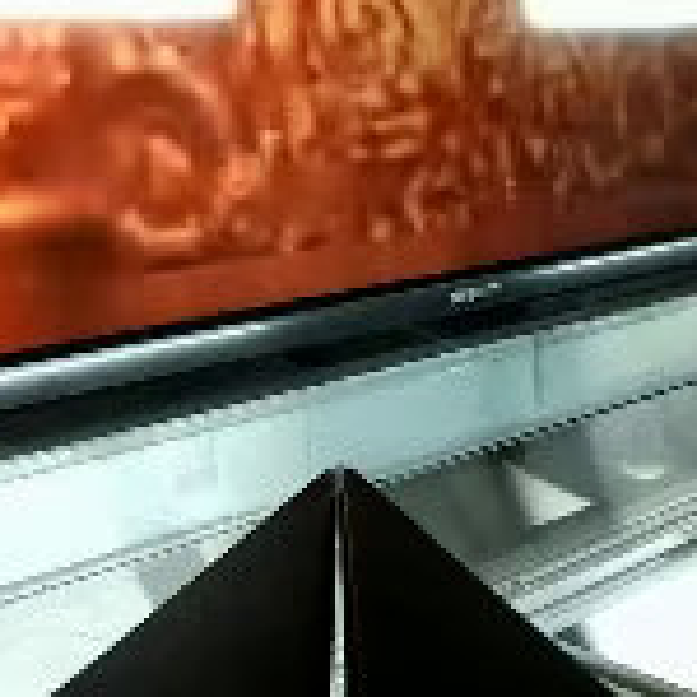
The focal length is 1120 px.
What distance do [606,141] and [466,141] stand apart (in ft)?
0.271

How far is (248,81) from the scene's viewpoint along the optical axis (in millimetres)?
386

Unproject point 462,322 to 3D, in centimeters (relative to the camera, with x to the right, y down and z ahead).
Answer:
(4.5, -1.0, 44.6)

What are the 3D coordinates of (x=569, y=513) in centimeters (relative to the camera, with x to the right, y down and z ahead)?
(9.2, 6.9, 46.8)

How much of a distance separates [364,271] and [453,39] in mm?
99

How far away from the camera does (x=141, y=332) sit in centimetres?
37.5

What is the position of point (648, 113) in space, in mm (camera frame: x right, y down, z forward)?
(137, -107, 510)

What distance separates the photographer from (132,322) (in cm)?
37.3

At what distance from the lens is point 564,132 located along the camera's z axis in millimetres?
478

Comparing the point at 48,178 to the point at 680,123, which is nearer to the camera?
the point at 48,178

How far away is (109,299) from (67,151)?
0.163 ft

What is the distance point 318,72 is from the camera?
0.402 meters

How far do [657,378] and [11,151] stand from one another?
29.2 cm

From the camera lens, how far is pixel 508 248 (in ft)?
1.530

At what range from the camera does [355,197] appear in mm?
417

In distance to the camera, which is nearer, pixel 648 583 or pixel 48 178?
pixel 48 178

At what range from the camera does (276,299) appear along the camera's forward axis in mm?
402

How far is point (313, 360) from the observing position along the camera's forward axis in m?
0.409

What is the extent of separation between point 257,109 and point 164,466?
5.06 inches

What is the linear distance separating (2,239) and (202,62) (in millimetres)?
91
